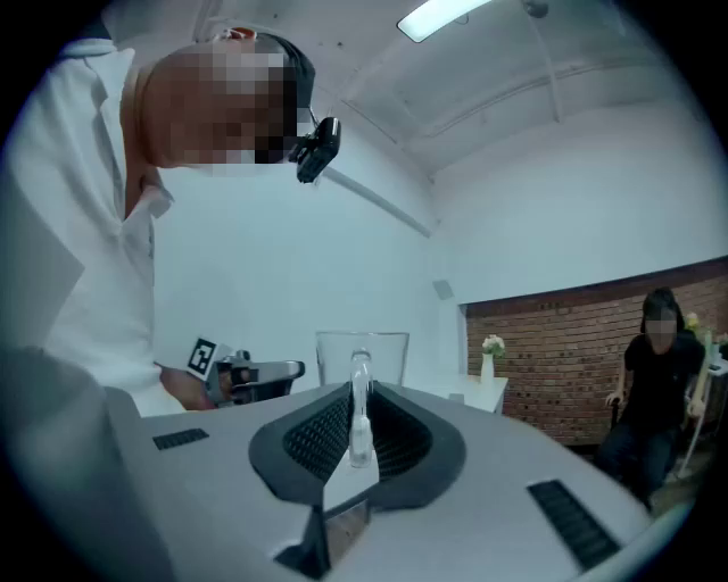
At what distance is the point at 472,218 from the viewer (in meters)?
1.477

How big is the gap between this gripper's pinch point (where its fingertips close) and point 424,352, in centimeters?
139.8

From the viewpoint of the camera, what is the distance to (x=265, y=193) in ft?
2.305

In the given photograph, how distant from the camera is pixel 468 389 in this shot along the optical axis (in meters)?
0.992

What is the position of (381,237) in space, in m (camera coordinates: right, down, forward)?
(0.126, -0.387, 1.192)

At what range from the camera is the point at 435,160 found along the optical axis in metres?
1.704

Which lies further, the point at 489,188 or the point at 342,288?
the point at 489,188

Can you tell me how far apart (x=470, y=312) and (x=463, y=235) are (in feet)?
2.522

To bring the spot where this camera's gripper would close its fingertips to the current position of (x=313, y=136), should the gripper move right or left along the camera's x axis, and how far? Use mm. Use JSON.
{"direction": "left", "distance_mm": 53}

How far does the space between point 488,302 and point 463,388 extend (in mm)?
850

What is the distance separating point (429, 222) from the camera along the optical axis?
5.296 ft

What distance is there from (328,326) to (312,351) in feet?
0.468

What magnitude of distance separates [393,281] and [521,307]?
1.191m

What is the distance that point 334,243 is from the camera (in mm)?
927

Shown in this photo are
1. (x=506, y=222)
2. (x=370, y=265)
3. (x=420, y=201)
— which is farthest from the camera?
(x=420, y=201)

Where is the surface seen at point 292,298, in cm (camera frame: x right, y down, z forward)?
(-31.8, 3.3, 73.4)

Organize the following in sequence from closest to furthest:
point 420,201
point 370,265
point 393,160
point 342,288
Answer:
point 342,288, point 370,265, point 393,160, point 420,201

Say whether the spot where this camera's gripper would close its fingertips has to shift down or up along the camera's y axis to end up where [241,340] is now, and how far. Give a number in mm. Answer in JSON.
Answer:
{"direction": "down", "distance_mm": 139}

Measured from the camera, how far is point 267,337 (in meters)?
0.639

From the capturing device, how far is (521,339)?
114.6cm

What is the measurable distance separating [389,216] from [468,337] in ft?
4.480

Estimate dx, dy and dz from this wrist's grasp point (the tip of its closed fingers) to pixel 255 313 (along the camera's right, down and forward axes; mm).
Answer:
(-431, 36, 515)

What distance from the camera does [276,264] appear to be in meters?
0.708

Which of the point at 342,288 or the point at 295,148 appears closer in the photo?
the point at 295,148

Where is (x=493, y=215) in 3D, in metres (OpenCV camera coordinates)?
(1.220, -0.716, 1.322)

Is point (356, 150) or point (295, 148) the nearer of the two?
point (295, 148)

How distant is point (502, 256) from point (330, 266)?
1.441 metres
